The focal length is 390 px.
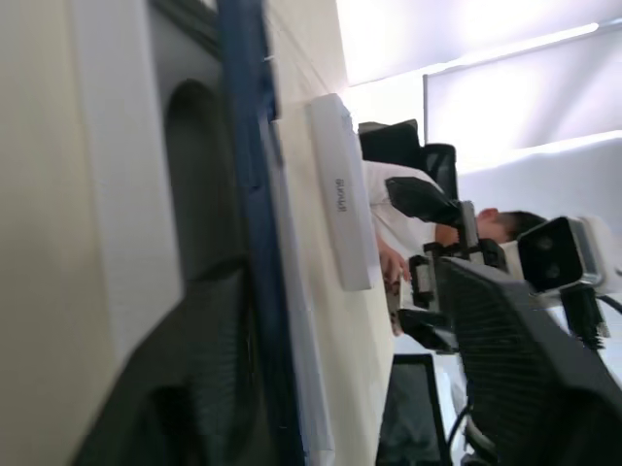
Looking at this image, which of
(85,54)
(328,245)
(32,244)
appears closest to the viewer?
(32,244)

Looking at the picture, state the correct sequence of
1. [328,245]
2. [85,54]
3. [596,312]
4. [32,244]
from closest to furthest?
[32,244] < [85,54] < [596,312] < [328,245]

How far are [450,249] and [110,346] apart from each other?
228 millimetres

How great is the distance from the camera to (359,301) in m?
0.439

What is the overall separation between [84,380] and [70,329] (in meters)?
0.012

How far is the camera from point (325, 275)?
313 millimetres

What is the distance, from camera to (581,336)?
0.748ft

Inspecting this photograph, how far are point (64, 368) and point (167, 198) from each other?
0.051m

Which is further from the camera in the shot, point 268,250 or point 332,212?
point 332,212

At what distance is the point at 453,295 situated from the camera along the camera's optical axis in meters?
0.093

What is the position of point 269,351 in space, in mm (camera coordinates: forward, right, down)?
(89, -10, 27)

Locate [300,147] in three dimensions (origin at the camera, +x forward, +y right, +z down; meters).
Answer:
(0.303, -0.008, -0.069)

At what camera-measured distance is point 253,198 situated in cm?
9.4

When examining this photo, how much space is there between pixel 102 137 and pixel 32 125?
0.74 inches

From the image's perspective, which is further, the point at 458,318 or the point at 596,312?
the point at 596,312

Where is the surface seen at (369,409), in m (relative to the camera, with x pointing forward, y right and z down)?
(0.395, 0.061, 0.181)

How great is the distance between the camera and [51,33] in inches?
3.57

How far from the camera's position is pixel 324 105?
35.2 cm

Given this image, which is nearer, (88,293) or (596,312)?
(88,293)

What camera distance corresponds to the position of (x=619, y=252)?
0.224 meters

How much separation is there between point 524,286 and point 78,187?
0.102 m

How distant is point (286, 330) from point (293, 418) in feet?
0.068

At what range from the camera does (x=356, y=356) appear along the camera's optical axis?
0.379 meters
